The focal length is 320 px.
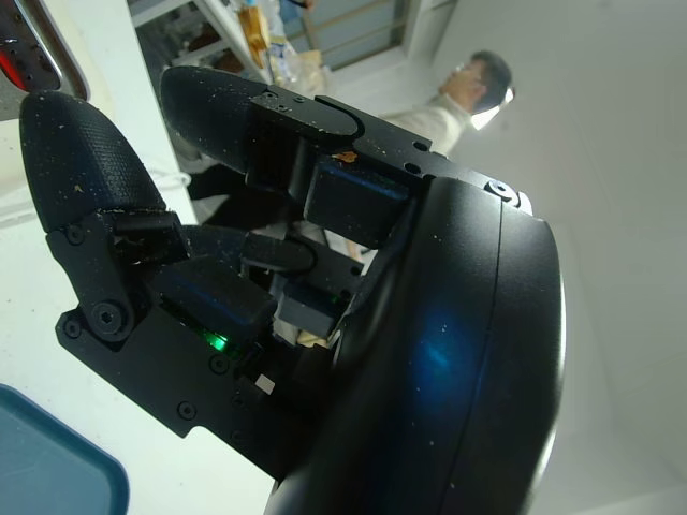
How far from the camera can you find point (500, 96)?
1.258 meters

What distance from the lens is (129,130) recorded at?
44.2 cm

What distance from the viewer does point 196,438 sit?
1.352 ft

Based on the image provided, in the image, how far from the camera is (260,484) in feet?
1.769

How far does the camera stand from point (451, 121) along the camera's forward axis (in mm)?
1266
